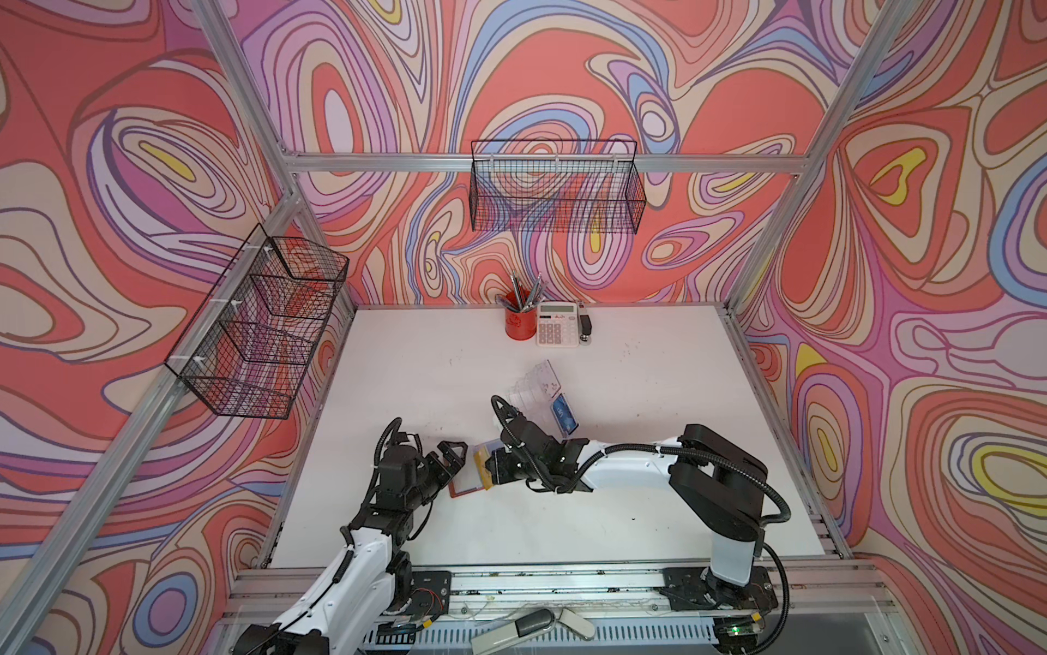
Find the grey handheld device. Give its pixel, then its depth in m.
(541, 618), 0.672 m
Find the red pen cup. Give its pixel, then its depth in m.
(520, 311), 1.077 m
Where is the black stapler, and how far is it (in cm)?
(586, 326), 113.1 cm
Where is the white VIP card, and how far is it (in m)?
(545, 369), 0.968 m
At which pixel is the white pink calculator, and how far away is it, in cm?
(557, 323), 117.6 cm
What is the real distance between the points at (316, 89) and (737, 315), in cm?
127.7
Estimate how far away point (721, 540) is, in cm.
56.5
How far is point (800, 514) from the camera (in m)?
0.849
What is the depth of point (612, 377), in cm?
107.0
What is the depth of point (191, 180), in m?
0.683
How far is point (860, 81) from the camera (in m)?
0.792
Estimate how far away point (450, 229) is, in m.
1.080
